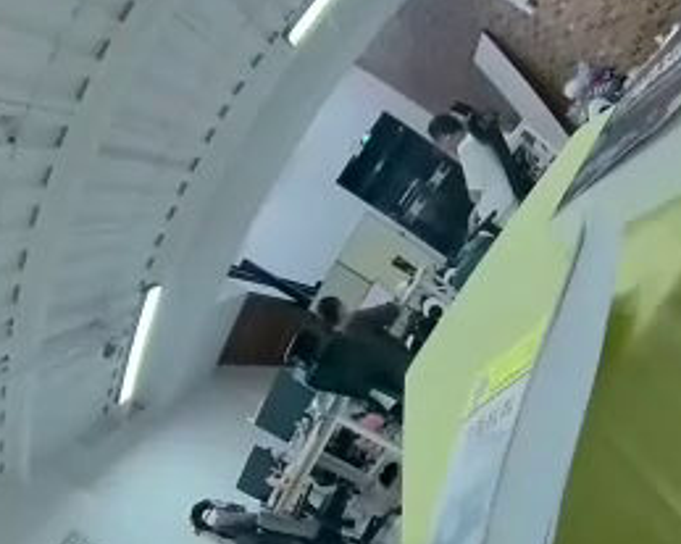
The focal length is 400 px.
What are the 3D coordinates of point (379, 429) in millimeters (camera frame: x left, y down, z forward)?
(-243, 1108, 2740)

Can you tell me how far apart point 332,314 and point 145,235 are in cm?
218.5

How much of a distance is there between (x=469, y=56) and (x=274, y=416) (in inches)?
200.42

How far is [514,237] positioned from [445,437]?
395 millimetres

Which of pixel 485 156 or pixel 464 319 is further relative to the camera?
pixel 485 156

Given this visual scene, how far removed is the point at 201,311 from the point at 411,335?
3178mm

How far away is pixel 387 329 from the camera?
2.43 metres

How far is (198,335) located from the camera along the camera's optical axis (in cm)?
508.0

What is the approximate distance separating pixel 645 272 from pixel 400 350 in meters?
2.16

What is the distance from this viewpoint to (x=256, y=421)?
3.59 m

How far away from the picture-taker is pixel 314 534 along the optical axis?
7.042 ft

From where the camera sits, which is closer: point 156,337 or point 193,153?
point 193,153

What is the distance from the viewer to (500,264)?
59.2 centimetres

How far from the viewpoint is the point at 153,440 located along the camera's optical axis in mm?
4258

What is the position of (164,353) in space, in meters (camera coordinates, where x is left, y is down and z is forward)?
(2.055, 0.822, 4.745)

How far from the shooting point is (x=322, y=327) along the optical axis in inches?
92.41

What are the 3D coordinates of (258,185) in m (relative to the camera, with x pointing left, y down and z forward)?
(0.843, -0.899, 4.527)

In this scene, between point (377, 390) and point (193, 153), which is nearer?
point (377, 390)

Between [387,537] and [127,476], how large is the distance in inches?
107.96

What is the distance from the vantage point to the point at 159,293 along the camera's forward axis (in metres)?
3.52

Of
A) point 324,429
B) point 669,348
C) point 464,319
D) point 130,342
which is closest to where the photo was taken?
point 669,348

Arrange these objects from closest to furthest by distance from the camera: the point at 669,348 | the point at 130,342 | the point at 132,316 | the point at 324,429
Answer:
1. the point at 669,348
2. the point at 324,429
3. the point at 130,342
4. the point at 132,316

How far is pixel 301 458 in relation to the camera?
296.6 centimetres
